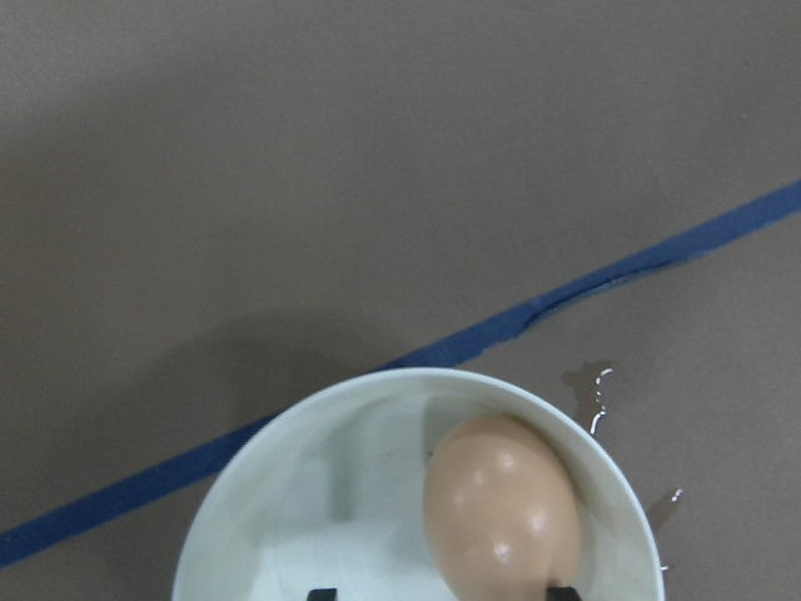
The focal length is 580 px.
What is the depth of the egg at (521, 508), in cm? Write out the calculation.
Actual size ≈ 4.4 cm
Edge pixels: (424, 508), (577, 508)
Size in pixels = 577 − 424 = 153 px
Depth = focal length × actual size / size in pixels = 580 × 4.4 / 153 = 16.7 cm
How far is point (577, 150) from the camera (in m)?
0.199
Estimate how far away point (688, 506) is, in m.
0.197
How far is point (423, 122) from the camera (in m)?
0.196
